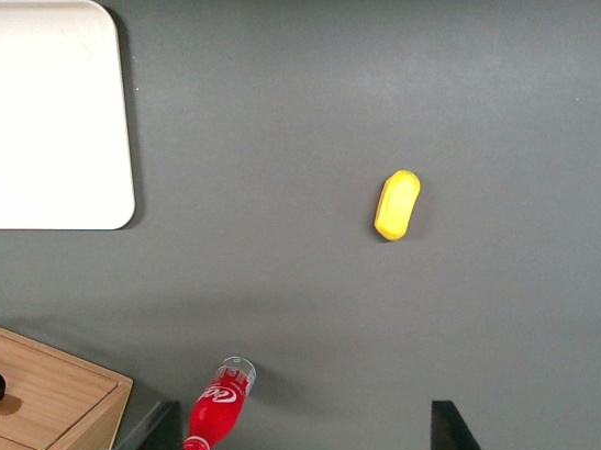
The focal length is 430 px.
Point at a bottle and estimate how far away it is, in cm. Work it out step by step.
Location: (219, 405)
Edge pixels: (195, 405), (234, 424)
Span in pixels = sqrt((234 - 195)^2 + (424 - 405)^2) = 43 px
Real span ≈ 5.0 cm
Distance from the camera = focal length * real span / span in pixels = 430 * 5.0 / 43 = 50.0 cm
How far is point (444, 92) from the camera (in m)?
0.50
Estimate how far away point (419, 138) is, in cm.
51.2
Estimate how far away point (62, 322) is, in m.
0.58
